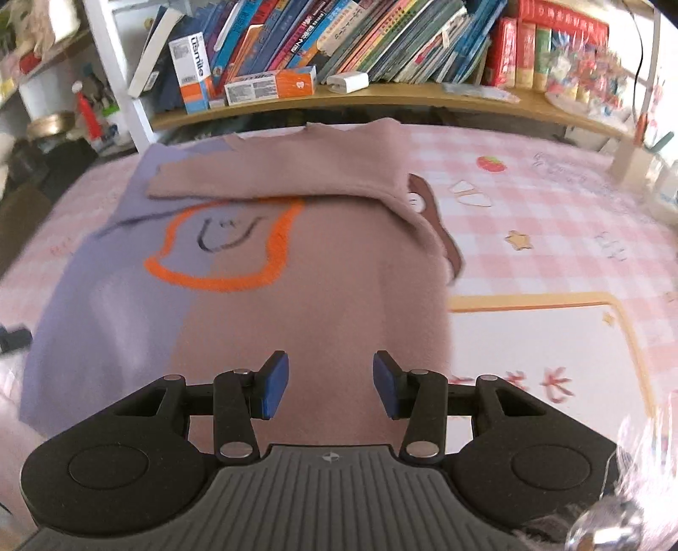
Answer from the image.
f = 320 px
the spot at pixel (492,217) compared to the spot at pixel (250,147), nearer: the spot at pixel (492,217)
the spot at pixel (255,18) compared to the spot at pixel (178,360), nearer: the spot at pixel (178,360)
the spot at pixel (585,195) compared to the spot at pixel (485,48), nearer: the spot at pixel (585,195)
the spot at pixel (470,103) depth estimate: 15.5 in
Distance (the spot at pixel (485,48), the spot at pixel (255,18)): 15.0 in
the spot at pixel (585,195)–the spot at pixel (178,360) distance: 18.3 in
